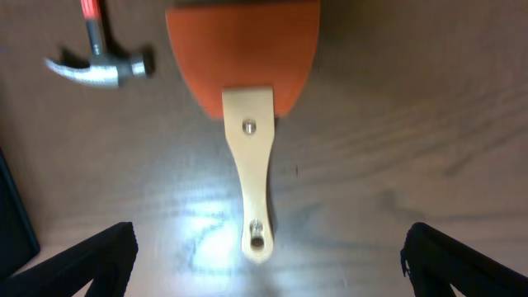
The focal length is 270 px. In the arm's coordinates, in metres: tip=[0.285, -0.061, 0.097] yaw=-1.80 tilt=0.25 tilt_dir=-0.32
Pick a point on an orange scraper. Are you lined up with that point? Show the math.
Orange scraper: pixel (244, 44)
Going straight down, the gripper lands at: (258, 172)
Gap right in the picture ≈ -0.010 m
Gap up in the picture ≈ 0.085 m
Picture right, in the arm's axes = (cos(yaw), sin(yaw)) = (cos(-1.80), sin(-1.80)) = (-0.227, -0.974)
Picture up, in the arm's axes = (-sin(yaw), cos(yaw)) = (0.974, -0.227)
Move = gap right × picture right + gap up × picture up = -0.010 × (-0.227, -0.974) + 0.085 × (0.974, -0.227) = (0.085, -0.010) m
Target = tip + move = (0.285, -0.061) + (0.085, -0.010) = (0.370, -0.071) m
Length of the move = √(0.085² + (-0.010)²) = 0.086 m
Lined up (within 0.02 m)? 0.086 ≥ 0.02, so no
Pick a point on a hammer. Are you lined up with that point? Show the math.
Hammer: pixel (109, 70)
Going straight down, the gripper lands at: (258, 172)
Gap right in the picture ≈ -0.098 m
Gap up in the picture ≈ 0.069 m
Picture right, in the arm's axes = (cos(yaw), sin(yaw)) = (cos(-1.80), sin(-1.80)) = (-0.227, -0.974)
Picture up, in the arm's axes = (-sin(yaw), cos(yaw)) = (0.974, -0.227)
Move = gap right × picture right + gap up × picture up = -0.098 × (-0.227, -0.974) + 0.069 × (0.974, -0.227) = (0.089, 0.080) m
Target = tip + move = (0.285, -0.061) + (0.089, 0.080) = (0.374, 0.019) m
Length of the move = √(0.089² + 0.080²) = 0.120 m
Lined up (within 0.02 m)? 0.120 ≥ 0.02, so no
